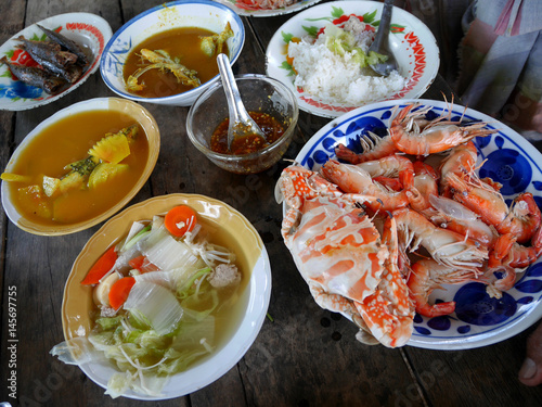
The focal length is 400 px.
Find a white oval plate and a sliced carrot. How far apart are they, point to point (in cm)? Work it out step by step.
White oval plate: at (250, 293), depth ≈ 36.3 cm
Sliced carrot: at (101, 267), depth ≈ 38.3 cm
Gap in the image plane ≈ 14.4 cm
Depth gap = 38.3 - 36.3 = 2.0 cm
Total distance = sqrt(gap in the image plane^2 + depth gap^2) = sqrt(14.4^2 + 2.0^2) = 14.5 cm
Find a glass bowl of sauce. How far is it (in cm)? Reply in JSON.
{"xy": [260, 109], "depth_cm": 46.4}
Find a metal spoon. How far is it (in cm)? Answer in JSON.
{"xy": [235, 105], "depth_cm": 42.2}
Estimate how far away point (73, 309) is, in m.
0.36
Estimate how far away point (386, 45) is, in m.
0.47
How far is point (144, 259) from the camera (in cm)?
38.7
